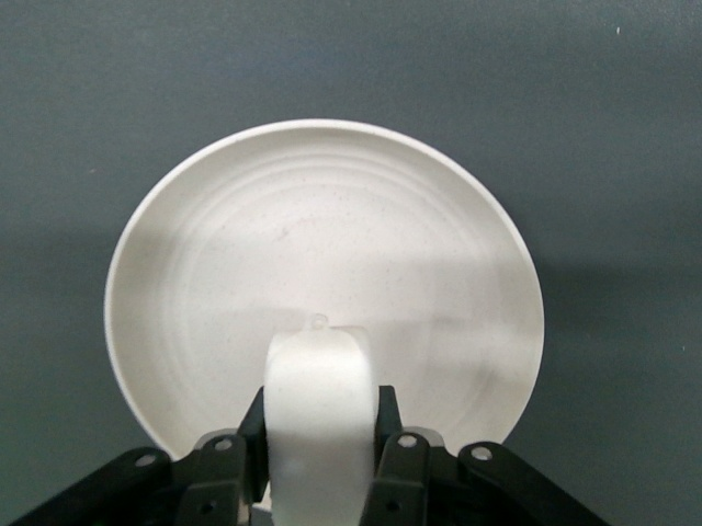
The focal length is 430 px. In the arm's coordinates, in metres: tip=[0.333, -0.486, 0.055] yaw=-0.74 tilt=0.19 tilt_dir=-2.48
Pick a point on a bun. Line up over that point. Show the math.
Bun: at (318, 422)
Spot straight below the gripper: (327, 428)
Error right in the image ≈ 0.002 m
Error up in the image ≈ 0.025 m
Image right, in the arm's axes = (cos(yaw), sin(yaw)) = (cos(-0.74), sin(-0.74)) = (0.738, -0.674)
Image up, in the arm's axes = (-sin(yaw), cos(yaw)) = (0.674, 0.738)
Move = error right × image right + error up × image up = 0.002 × (0.738, -0.674) + 0.025 × (0.674, 0.738) = (0.018, 0.017) m
Target = tip + move = (0.333, -0.486) + (0.018, 0.017) = (0.351, -0.469) m
Length of the move = √(0.018² + 0.017²) = 0.025 m
Lined up already (within 0.02 m)? 0.025 ≥ 0.02, so no
